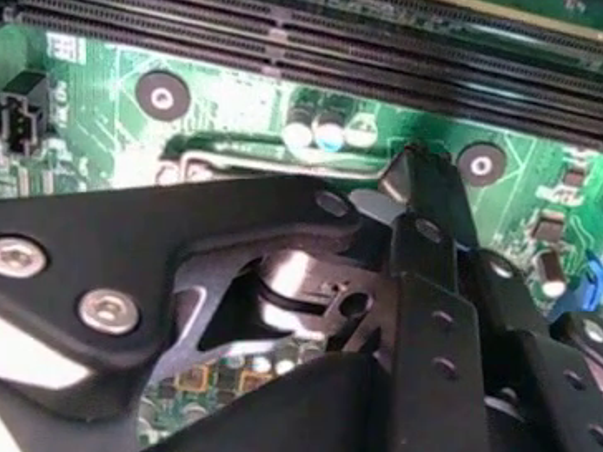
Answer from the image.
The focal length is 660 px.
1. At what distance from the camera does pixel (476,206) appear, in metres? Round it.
0.16 metres.
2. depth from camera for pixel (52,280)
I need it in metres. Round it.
0.07 metres.
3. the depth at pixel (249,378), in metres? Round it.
0.19 metres.
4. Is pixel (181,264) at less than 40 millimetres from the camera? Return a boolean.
False
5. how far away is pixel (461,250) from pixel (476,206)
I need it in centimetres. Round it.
4 centimetres.
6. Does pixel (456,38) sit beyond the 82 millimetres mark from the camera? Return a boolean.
True
